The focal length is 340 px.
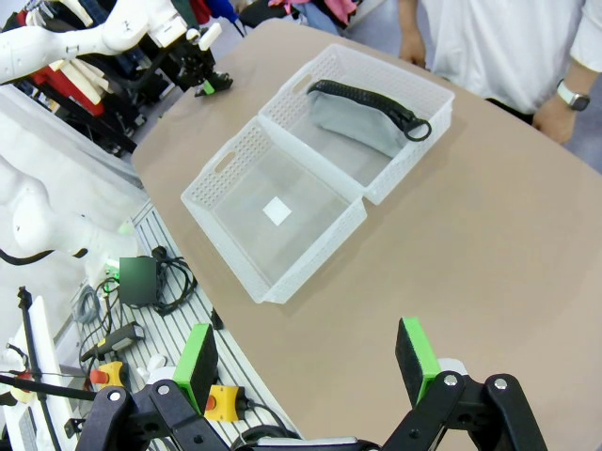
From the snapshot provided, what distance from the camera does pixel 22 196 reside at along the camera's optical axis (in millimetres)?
594

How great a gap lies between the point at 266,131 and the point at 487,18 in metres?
0.469

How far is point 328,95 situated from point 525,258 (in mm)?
409

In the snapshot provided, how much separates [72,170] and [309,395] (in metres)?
1.817

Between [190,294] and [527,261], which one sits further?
[190,294]

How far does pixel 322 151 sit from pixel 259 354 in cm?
36.8

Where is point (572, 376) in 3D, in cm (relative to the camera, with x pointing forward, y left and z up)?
(31.1, -34.9, -18.6)

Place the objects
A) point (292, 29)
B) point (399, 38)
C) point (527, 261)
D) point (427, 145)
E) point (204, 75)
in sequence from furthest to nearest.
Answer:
point (399, 38) → point (292, 29) → point (204, 75) → point (427, 145) → point (527, 261)

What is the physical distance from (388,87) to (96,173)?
1803 mm

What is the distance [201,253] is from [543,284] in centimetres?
58.5

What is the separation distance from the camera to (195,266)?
2.098 feet

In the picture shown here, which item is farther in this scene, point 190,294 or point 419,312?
point 190,294

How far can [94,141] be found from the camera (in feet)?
8.195

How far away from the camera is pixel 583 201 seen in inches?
14.91

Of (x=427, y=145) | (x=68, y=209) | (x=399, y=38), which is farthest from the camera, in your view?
(x=399, y=38)

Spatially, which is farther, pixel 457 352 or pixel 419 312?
pixel 419 312

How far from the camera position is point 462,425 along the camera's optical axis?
8.9 cm

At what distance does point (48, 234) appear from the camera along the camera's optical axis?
2.146 ft

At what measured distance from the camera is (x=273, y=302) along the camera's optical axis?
19.48 inches

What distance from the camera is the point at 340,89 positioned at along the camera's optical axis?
518mm

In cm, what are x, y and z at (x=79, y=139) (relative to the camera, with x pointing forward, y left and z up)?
(185.3, 145.0, 60.6)

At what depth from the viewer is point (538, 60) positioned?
1.467 ft

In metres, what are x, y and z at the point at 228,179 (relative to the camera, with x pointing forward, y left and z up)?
(0.654, 0.143, 0.102)
